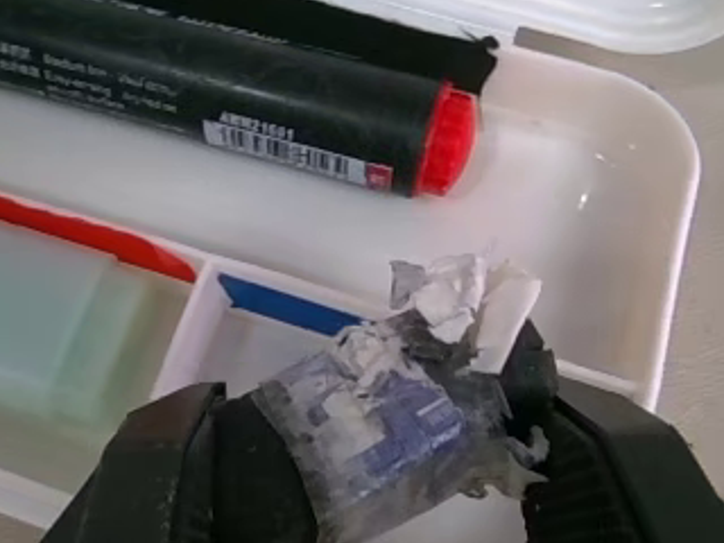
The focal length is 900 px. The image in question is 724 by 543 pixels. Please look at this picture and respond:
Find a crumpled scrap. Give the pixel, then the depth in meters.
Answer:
(406, 406), 0.084 meters

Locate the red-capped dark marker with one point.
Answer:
(107, 50)

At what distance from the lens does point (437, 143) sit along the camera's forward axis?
5.29 inches

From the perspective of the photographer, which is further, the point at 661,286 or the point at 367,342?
the point at 661,286

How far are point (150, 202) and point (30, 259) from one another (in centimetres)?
2.1

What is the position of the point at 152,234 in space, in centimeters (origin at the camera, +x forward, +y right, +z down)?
(13.9, -3.3, -0.6)

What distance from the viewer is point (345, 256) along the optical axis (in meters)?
0.14

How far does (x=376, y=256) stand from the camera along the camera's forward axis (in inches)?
5.47

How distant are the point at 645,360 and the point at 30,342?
0.09m

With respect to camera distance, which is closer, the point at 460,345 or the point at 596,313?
the point at 460,345

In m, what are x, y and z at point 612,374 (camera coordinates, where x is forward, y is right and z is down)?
(0.130, 0.036, 0.015)

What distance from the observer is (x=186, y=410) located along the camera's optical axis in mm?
86

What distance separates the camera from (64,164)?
14.4cm

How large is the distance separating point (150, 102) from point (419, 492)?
0.08 m

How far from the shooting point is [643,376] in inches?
5.06

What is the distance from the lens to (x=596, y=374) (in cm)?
12.9

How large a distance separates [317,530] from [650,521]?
30 mm

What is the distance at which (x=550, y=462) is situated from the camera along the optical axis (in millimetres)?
87

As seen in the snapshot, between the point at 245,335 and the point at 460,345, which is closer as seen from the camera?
the point at 460,345
